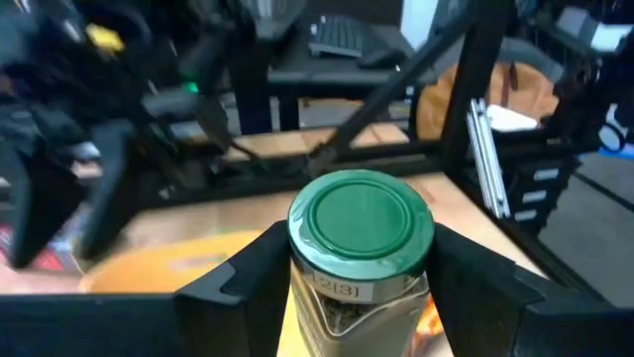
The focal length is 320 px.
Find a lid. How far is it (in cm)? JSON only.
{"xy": [360, 216], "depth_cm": 9.2}
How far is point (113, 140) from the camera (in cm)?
19.3
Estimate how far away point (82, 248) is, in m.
0.177
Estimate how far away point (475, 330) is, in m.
0.073
